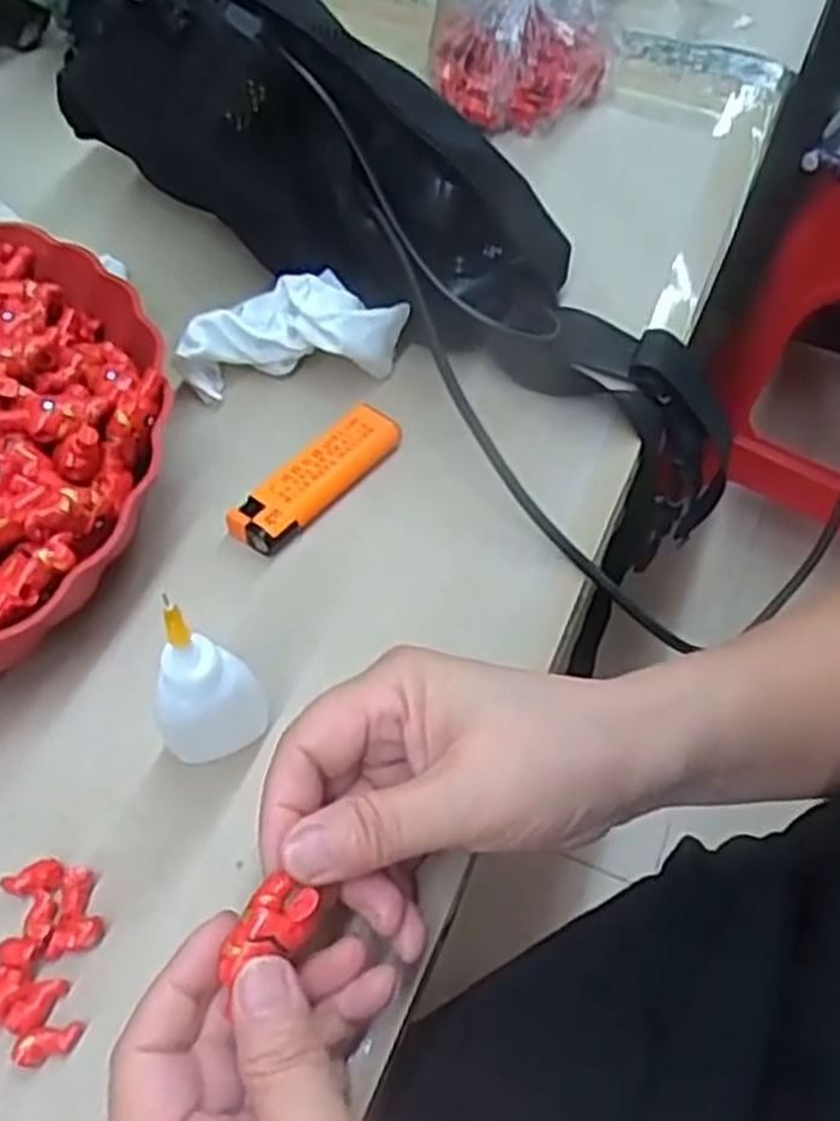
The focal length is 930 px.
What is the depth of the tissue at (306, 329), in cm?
40.4
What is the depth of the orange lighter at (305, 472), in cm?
37.5
